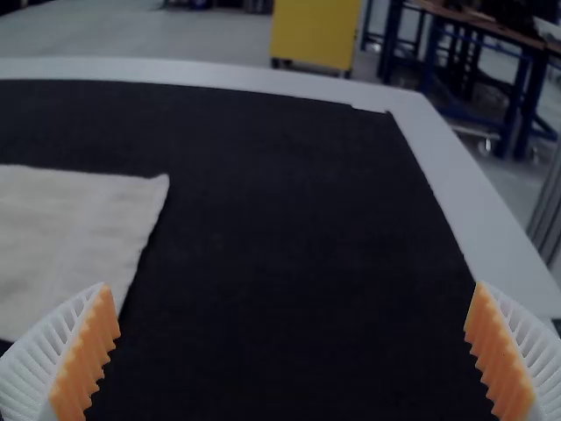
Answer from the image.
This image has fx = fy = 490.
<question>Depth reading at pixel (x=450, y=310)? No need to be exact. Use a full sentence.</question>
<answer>The estimated depth of pixel (x=450, y=310) from the camera is 16 in.</answer>
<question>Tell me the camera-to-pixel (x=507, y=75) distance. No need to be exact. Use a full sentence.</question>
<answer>Pixel (x=507, y=75) is at a depth of 188 in.</answer>
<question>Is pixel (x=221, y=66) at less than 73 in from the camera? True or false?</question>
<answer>True.</answer>
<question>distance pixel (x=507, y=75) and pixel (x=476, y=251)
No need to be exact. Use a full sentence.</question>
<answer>A straight line from pixel (x=507, y=75) to pixel (x=476, y=251) would be 202 in long.</answer>
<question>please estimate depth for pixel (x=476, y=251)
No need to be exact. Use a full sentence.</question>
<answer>The camera is separated from pixel (x=476, y=251) by 20 in.</answer>
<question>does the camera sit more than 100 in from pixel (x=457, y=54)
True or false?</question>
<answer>True.</answer>
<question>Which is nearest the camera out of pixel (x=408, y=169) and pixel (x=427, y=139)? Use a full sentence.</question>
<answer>Of pixel (x=427, y=139) and pixel (x=408, y=169), the one nearer the lens is pixel (x=408, y=169).</answer>
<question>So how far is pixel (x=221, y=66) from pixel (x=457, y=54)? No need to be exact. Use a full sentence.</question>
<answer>In the real scene, pixel (x=221, y=66) and pixel (x=457, y=54) are separated by 159 in, point to point.</answer>
